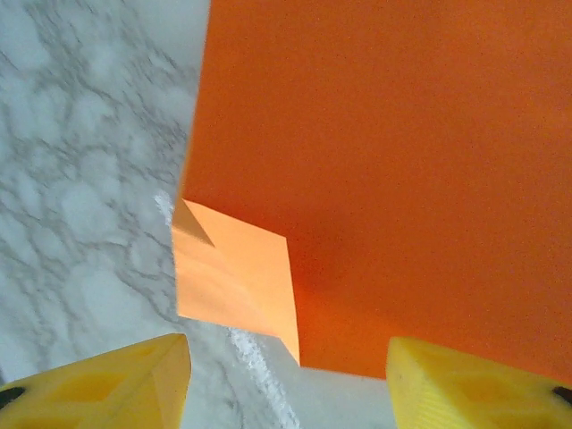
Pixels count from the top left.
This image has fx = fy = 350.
| farther one between point <403, 167> and point <38, 126> | point <38, 126> |
| z offset point <96, 199> from point <494, 72> | 0.039 metres |
| lens-to-point <356, 285> distance | 0.128 metres |
| viewer distance to point <471, 22> | 0.124 metres |
| depth reading for point <215, 392> | 0.147 metres |
| est. distance point <494, 72> to point <403, 167> | 0.045 metres |
